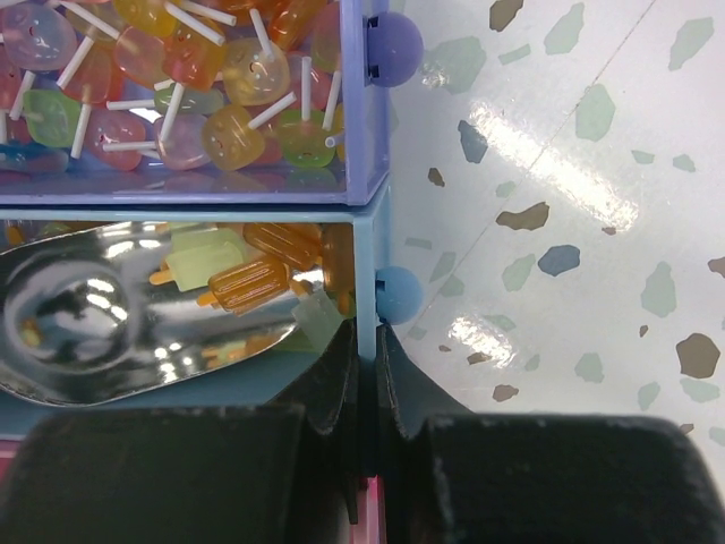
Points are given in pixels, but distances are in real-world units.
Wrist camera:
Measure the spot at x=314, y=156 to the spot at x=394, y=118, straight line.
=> 1.5 inches.
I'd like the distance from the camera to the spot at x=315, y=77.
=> 5.5 inches.
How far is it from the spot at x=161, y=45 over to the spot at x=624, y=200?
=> 6.6 inches.
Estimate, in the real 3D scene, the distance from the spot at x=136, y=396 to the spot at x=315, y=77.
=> 5.0 inches.
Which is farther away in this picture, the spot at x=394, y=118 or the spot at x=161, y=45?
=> The spot at x=394, y=118.
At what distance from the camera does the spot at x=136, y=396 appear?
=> 6.2 inches.
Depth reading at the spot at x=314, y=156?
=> 5.8 inches.
